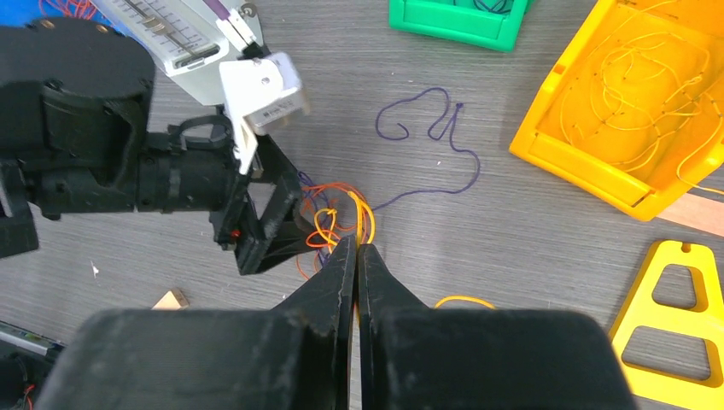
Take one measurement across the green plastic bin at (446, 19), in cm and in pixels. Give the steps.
Actual size ≈ 11.9 cm
Edges: (390, 26), (520, 26)
Size in pixels = 520 - 390 = 130 px
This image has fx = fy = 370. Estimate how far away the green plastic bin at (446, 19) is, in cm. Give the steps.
Depth = focal length × actual size / size in pixels = 370 × 11.9 / 130 = 33.9 cm
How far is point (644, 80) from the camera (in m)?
0.316
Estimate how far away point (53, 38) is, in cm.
16.8
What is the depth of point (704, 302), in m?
0.282
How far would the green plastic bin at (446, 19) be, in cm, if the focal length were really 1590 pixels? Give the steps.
Depth = focal length × actual size / size in pixels = 1590 × 11.9 / 130 = 145.5 cm
